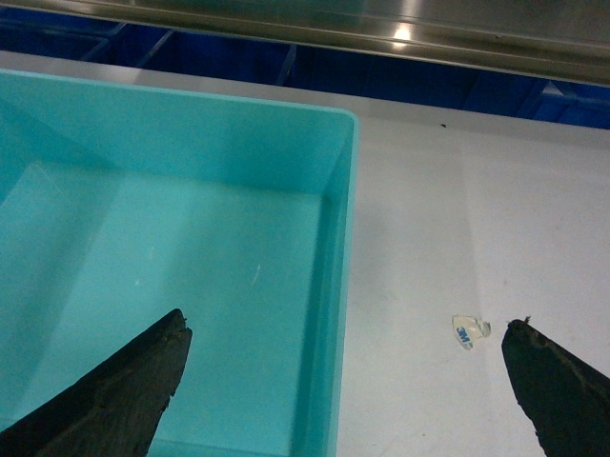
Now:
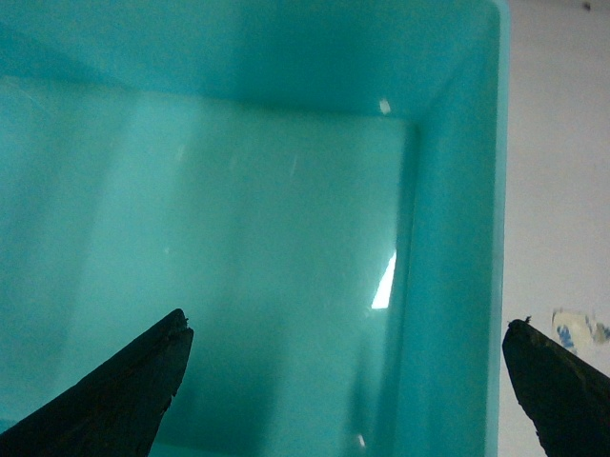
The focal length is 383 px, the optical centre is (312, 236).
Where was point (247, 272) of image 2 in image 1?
[218, 306]
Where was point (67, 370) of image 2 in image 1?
hidden
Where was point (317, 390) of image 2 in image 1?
[280, 393]
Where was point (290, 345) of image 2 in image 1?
[255, 359]
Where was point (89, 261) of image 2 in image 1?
[86, 307]
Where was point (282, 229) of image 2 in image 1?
[245, 273]
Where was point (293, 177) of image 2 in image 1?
[252, 235]
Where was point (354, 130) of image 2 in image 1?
[296, 201]
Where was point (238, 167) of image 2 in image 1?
[210, 230]
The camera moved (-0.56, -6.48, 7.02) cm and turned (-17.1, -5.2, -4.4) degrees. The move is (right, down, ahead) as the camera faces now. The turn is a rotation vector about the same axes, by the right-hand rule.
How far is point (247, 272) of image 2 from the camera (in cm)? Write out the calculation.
Same point in image 1: (218, 306)
Lens distortion: small
Corrected for the turn = (218, 306) rotated by (17.1, 5.2, 4.4) degrees = (254, 185)
Disparity in y = 185 - 272 = -87 px
Pixels from centre = 185 - 236 = -51 px
Depth = (focal length * move down - pixels from centre * move ahead) / disparity = (383 * (-6.48) - (-51) * 7.02) / (-87) = (-2481.84 - (-358.02)) / (-87) = -2123.82 / (-87) = 24.4 cm
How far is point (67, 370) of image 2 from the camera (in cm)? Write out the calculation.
Same point in image 1: hidden, so can't triangulate
Depth by eye ~ 22.9 cm
